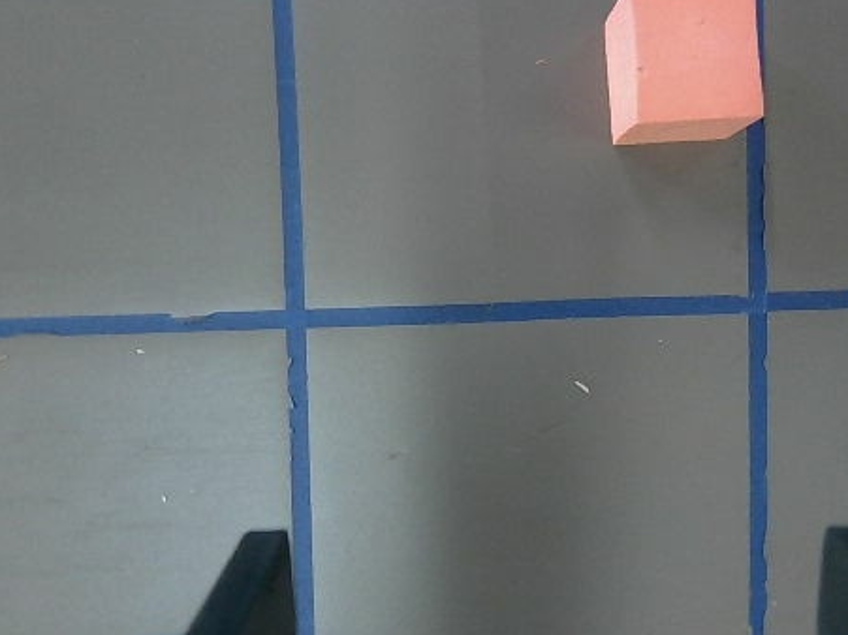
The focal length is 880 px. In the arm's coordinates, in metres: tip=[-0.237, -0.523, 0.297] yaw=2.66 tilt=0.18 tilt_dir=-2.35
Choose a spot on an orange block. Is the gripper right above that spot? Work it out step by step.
Orange block: pixel (683, 47)
Where the gripper would land: (496, 392)
Gap right in the image ≈ 0.084 m
Gap up in the image ≈ 0.159 m
Image right, in the arm's axes = (cos(yaw), sin(yaw)) = (cos(2.66), sin(2.66)) = (-0.886, 0.463)
Image up, in the arm's axes = (-sin(yaw), cos(yaw)) = (-0.463, -0.886)
Move = gap right × image right + gap up × image up = 0.084 × (-0.886, 0.463) + 0.159 × (-0.463, -0.886) = (-0.148, -0.102) m
Goal = tip + move = (-0.237, -0.523) + (-0.148, -0.102) = (-0.385, -0.625) m
Length of the move = √((-0.148)² + (-0.102)²) = 0.180 m
Lined up (within 0.02 m)? 0.180 ≥ 0.02, so no
